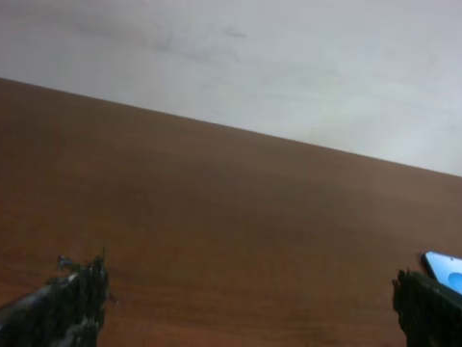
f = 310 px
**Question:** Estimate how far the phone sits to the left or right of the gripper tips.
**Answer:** Right 25 cm.

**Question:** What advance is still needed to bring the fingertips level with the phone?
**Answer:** 22 cm.

